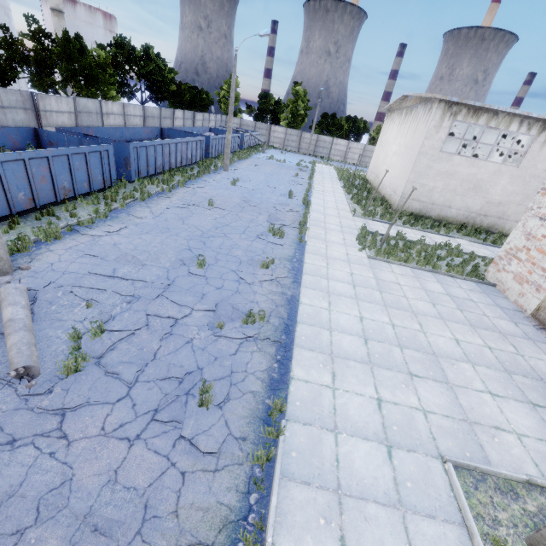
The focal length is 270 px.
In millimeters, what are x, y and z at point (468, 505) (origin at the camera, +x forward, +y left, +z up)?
(4523, -3244, -3852)

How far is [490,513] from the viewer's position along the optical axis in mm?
4480

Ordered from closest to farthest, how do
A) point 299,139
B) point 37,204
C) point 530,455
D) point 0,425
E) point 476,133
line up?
point 0,425, point 530,455, point 37,204, point 476,133, point 299,139

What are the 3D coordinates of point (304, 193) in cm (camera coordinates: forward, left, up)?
(2269, -259, 663)

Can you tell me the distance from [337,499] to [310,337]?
3622mm

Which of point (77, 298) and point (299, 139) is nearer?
point (77, 298)

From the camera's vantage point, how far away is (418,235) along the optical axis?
17750 mm

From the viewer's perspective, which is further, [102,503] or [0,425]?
[0,425]

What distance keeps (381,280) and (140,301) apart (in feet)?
29.3

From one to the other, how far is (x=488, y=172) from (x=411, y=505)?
23362 millimetres

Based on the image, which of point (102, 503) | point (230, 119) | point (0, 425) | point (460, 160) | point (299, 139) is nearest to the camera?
point (102, 503)

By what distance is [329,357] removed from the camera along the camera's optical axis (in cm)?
691

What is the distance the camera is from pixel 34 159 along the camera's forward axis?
1034cm

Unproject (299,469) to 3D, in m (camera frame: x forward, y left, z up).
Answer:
(4.54, -0.45, -3.27)

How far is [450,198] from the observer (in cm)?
2108

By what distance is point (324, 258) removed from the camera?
1203cm

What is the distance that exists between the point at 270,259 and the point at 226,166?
17602 millimetres

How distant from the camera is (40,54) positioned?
868 inches

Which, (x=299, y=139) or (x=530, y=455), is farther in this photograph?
(x=299, y=139)

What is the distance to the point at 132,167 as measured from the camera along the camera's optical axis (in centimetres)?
1608

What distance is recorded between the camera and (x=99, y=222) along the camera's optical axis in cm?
1112

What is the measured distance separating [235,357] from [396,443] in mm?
3681

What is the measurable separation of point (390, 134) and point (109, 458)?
33.8m
